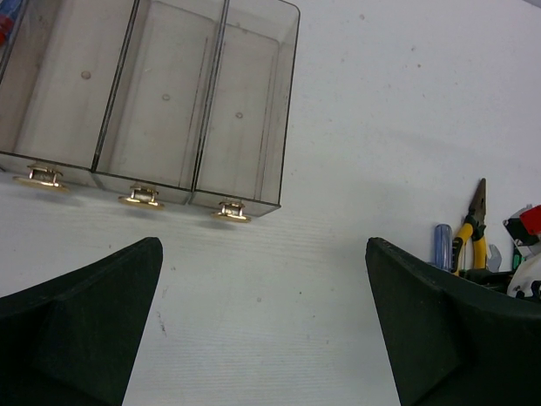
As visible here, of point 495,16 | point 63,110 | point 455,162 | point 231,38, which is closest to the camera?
point 63,110

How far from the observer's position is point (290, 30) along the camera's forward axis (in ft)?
1.276

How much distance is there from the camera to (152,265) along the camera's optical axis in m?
0.140

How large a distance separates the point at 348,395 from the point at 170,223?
0.262 m

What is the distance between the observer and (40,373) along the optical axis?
7.4cm

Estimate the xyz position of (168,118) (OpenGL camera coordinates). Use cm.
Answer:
(-10.6, 8.8, -35.4)

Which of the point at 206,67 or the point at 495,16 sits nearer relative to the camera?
the point at 206,67

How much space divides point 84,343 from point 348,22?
0.486m

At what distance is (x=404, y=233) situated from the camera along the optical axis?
1.377 ft

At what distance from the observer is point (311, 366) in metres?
0.353

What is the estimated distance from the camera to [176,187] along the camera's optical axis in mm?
288

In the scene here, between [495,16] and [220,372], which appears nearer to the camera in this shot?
[220,372]

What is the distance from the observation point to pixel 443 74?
1.620 ft

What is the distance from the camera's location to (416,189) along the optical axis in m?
0.438

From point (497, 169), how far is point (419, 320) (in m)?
0.502

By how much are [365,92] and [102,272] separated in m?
0.415

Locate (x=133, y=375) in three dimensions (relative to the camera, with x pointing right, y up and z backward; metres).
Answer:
(-0.123, -0.155, -0.302)

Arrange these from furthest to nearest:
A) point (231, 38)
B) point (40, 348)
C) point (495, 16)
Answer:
point (495, 16) > point (231, 38) > point (40, 348)

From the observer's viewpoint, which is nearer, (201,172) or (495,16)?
(201,172)

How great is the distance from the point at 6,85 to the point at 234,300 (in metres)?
0.279

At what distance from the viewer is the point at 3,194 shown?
29.7 centimetres

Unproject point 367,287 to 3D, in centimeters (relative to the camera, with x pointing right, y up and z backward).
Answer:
(11.2, -9.7, -39.0)

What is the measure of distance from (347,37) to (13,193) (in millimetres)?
418
